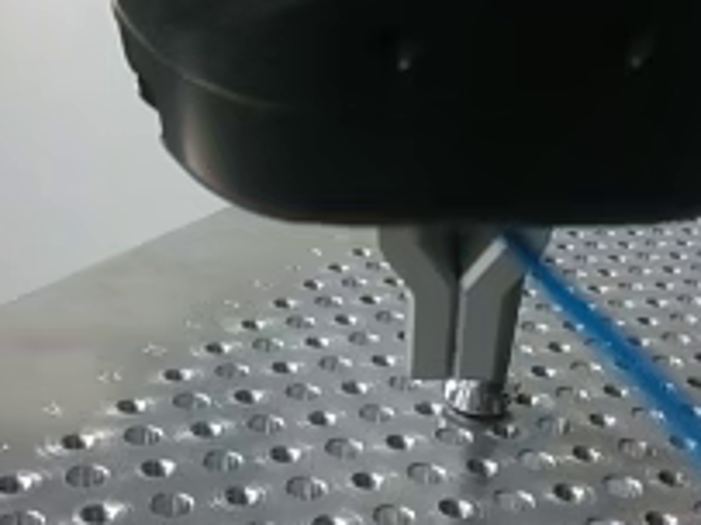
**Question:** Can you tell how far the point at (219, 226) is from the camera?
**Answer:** approximately 0.379 metres

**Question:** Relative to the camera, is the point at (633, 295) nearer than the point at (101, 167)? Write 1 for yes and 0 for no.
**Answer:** 1

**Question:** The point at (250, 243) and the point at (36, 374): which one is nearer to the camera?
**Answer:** the point at (36, 374)

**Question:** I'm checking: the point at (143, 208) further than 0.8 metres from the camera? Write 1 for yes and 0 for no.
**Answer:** 1

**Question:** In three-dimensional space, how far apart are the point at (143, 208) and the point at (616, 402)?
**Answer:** approximately 1.224 metres

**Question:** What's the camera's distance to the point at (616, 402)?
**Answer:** approximately 0.274 metres

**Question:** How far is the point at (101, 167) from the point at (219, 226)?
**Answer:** approximately 1.113 metres

